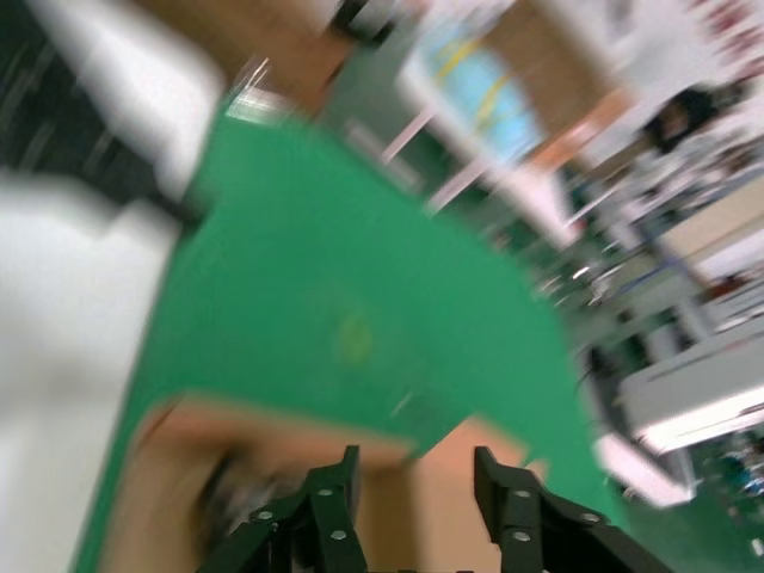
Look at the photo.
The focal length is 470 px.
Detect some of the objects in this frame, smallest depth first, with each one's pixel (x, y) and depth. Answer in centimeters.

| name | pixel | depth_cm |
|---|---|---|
| open cardboard box | [416, 515] | 32.6 |
| light blue plastic bag | [479, 86] | 107.5 |
| brown cardboard box | [574, 99] | 119.7 |
| white table | [540, 195] | 123.5 |
| brown cardboard box | [305, 61] | 134.6 |
| white machine | [703, 381] | 181.7 |

